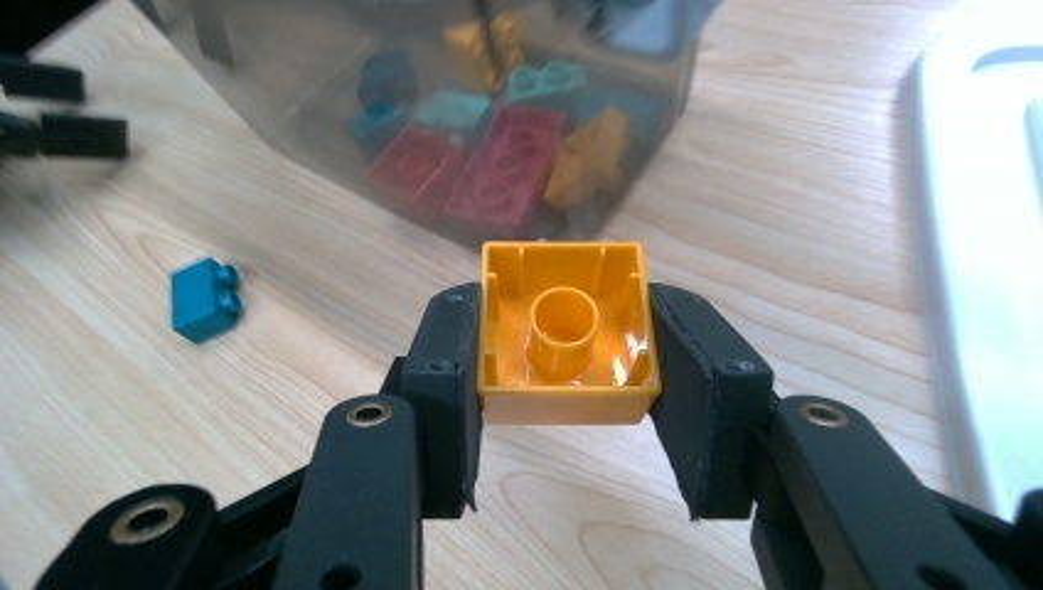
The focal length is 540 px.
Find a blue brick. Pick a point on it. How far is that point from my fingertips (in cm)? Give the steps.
Where the fingertips would meet: pixel (562, 325), depth ≈ 11.2 cm
Blue brick: pixel (205, 296), depth ≈ 22.3 cm
Ahead = object depth - fingertip depth = 22.3 - 11.2 = 11.1 cm
Right of the fingertips ≈ -14.1 cm
Down from the fingertips ≈ -0.6 cm
Total distance = √(ahead² + right² + down²) = √(11.1² + (-14.1)² + (-0.6)²) = 18.0 cm
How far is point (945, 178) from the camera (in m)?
0.19
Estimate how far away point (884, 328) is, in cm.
17.5
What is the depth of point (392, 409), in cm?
7.0
